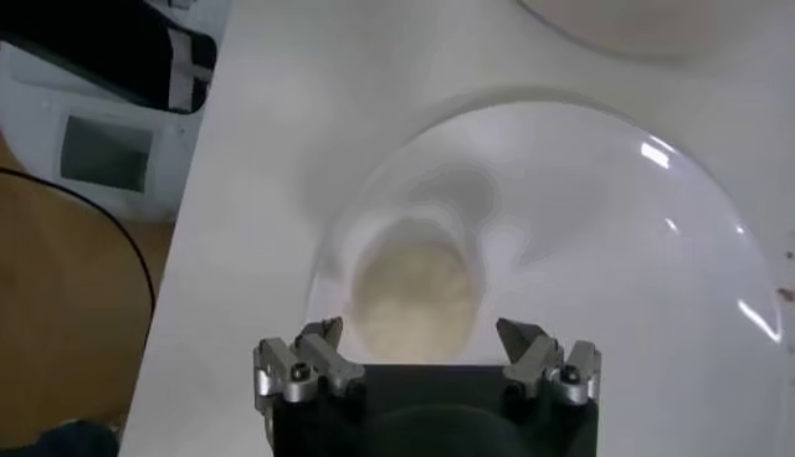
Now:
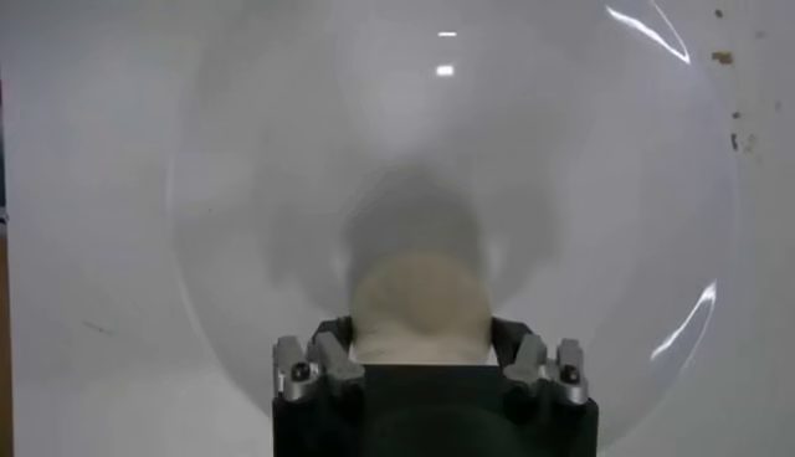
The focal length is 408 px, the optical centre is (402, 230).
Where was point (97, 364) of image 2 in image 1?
[198, 417]
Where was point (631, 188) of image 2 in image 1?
[687, 387]
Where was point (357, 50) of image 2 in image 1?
[481, 210]
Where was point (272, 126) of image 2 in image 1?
[396, 256]
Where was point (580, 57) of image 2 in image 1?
[668, 263]
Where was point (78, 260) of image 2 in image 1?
[208, 325]
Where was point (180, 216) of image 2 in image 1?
[301, 312]
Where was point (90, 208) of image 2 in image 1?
[229, 283]
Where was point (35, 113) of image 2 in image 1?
[210, 196]
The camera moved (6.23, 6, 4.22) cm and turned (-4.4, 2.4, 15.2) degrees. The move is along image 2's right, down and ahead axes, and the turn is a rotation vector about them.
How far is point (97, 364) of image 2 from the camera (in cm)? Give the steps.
In image 1: (198, 417)
Lens distortion: small
With the camera's turn undone = (198, 417) rotated by (4.4, -2.4, -15.2) degrees = (236, 431)
Shift in x = 236 - 97 = 139 px
Pixels from centre = 236 - 402 = -166 px
Depth = (focal length · move right - pixels from centre · move ahead) / shift = (408 · 6.23 - (-166) · 4.22) / 139 = (2541.84 - (-700.52)) / 139 = 3242.36 / 139 = 23.3 cm
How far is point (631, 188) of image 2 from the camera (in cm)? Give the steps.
In image 1: (687, 387)
Lens distortion: small
With the camera's turn undone = (687, 387) rotated by (4.4, -2.4, -15.2) degrees = (683, 275)
Shift in y = 275 - 188 = 87 px
Pixels from centre = 275 - 230 = 45 px
Depth = (focal length · move down - pixels from centre · move ahead) / shift = (408 · 6 - 45 · 4.22) / 87 = (2448 - 189.9) / 87 = 2258.1 / 87 = 26.0 cm
